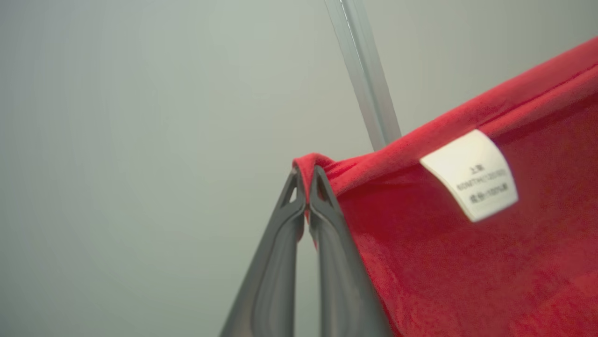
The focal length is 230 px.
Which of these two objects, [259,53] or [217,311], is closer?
[259,53]

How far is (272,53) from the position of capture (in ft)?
1.52

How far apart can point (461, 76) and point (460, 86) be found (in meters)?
0.02

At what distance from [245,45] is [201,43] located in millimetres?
86

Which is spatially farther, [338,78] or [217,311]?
[217,311]

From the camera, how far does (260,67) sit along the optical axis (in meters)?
0.46

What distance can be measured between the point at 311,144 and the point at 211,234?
30.1 centimetres

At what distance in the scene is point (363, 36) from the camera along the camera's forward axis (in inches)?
18.84

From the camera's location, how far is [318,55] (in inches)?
18.54

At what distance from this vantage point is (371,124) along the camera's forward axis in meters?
0.51

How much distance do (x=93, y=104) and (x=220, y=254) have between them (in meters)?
0.41

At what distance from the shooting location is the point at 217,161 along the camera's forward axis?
48.7cm

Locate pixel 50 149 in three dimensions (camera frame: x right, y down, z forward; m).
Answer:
(-0.521, -0.024, 0.453)

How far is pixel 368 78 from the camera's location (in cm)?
49.6

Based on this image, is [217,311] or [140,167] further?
[217,311]

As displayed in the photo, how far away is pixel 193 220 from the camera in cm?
49.9

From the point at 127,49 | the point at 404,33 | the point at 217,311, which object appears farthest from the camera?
the point at 217,311

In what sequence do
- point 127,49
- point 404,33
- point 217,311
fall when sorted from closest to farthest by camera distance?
point 127,49, point 404,33, point 217,311

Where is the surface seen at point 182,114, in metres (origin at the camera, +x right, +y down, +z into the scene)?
(-0.239, -0.095, 0.466)

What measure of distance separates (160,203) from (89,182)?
154 millimetres

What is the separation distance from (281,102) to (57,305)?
0.73m

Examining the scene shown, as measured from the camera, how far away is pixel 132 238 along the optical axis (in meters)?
0.49

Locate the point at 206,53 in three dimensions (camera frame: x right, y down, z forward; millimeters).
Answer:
(-184, -214, 451)
